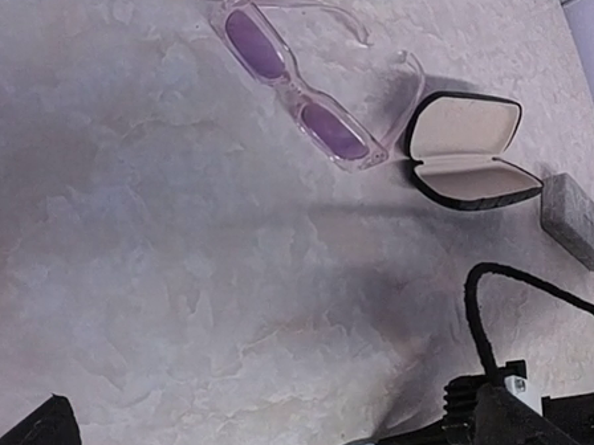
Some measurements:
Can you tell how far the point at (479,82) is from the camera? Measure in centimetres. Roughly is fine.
about 46 cm
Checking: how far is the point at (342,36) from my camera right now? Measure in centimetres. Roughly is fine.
about 35 cm
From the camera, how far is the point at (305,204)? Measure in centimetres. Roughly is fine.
about 30 cm
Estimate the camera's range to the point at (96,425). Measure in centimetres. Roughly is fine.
about 21 cm
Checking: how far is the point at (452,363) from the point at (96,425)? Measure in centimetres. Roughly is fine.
about 27 cm
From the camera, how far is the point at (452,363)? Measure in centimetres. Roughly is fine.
about 36 cm
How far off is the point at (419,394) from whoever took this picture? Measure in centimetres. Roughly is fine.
about 33 cm
